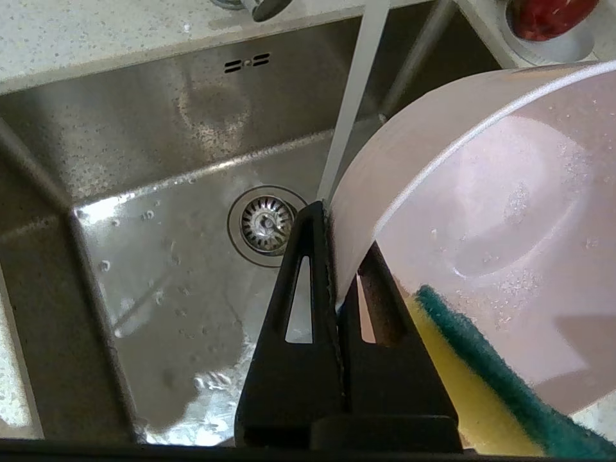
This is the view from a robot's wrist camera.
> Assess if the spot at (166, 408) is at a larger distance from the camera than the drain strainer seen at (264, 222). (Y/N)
N
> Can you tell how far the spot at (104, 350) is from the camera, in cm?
45.7 cm
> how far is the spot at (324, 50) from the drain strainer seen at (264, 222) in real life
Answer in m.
0.226 m
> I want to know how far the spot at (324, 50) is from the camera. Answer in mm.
475 mm
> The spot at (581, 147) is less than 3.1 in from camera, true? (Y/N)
N
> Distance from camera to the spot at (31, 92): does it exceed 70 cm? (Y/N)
N
